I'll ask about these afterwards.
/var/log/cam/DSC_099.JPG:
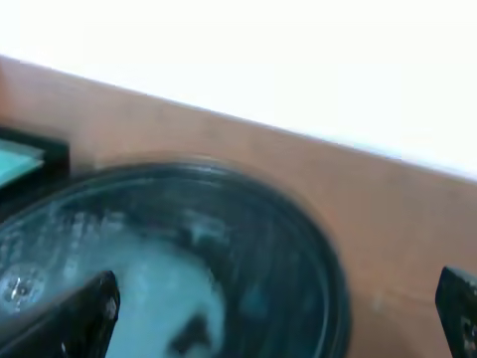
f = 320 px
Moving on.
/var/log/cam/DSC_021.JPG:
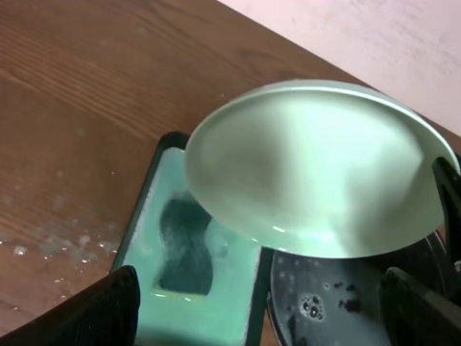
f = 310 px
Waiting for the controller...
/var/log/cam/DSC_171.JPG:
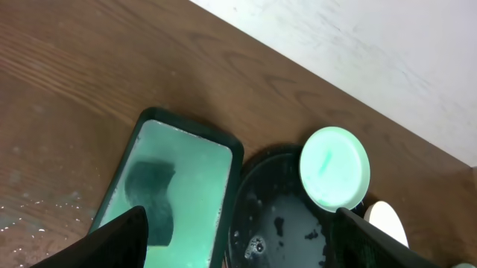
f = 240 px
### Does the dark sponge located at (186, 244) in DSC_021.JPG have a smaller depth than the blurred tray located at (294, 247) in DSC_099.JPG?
No

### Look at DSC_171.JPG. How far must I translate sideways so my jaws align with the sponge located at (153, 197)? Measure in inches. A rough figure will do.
5 inches left

